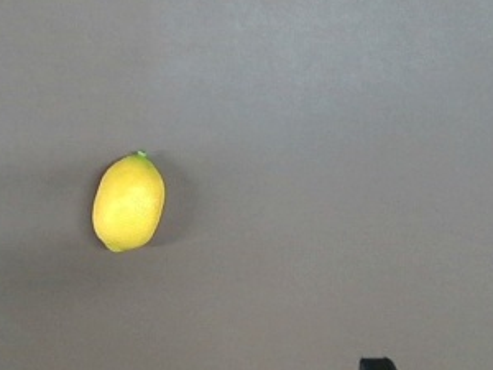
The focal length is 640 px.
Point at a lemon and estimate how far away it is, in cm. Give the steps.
Pixel: (130, 196)
Endpoints: (128, 157), (128, 249)
Span in the image = 249 - 157 = 92 px
Actual span: about 8.2 cm
Distance from the camera = focal length * actual span / span in the image = 640 * 8.2 / 92 = 57.0 cm
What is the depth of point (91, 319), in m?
0.625
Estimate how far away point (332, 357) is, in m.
0.633
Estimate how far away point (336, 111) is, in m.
0.613
